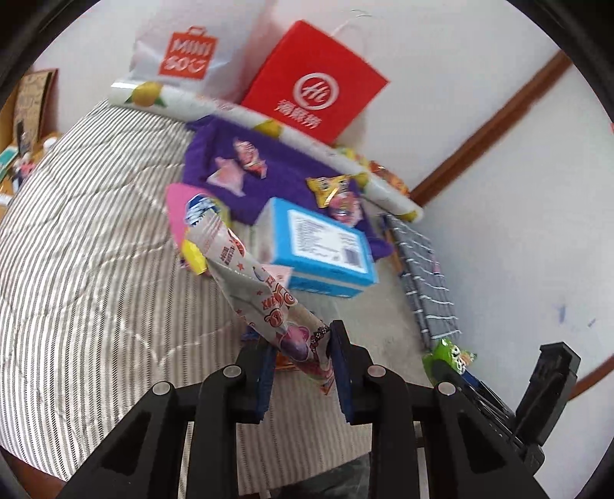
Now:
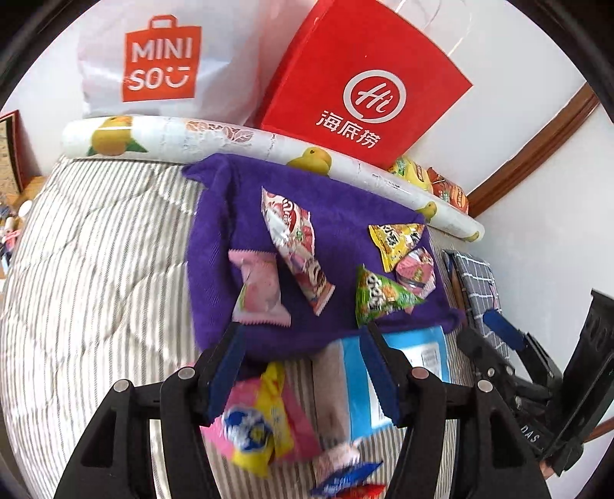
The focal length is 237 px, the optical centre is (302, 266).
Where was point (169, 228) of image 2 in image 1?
[172, 148]
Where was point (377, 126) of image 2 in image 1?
[317, 112]
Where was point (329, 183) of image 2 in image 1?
[280, 146]
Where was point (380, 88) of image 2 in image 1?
[319, 84]
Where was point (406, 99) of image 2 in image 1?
[338, 93]
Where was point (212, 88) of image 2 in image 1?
[215, 76]
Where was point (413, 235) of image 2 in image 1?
[341, 182]
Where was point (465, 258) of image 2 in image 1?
[398, 222]
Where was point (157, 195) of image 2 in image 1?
[167, 133]
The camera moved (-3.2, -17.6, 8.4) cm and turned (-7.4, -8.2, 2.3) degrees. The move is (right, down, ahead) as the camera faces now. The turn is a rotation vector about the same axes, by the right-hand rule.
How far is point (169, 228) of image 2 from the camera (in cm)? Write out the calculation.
Match in image 1: (172, 148)
Lens distortion: too large to triangulate
Estimated depth: about 21.0 cm
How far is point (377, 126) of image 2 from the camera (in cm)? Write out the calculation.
Match in image 1: (317, 112)
Lens distortion: too large to triangulate
Estimated depth: about 27.7 cm
